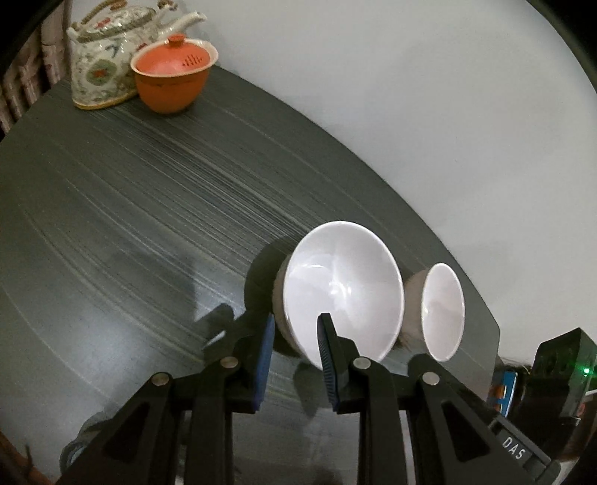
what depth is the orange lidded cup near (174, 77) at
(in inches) Looks like 4.9 in.
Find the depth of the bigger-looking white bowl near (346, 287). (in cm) 20.1 cm, roughly.
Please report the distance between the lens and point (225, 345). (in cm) I'd estimate 17.1 cm.
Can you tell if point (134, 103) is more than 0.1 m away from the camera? yes
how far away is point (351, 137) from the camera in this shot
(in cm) Depth: 25.7 cm.
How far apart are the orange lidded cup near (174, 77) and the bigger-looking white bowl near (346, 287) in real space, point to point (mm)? Around 241 mm.
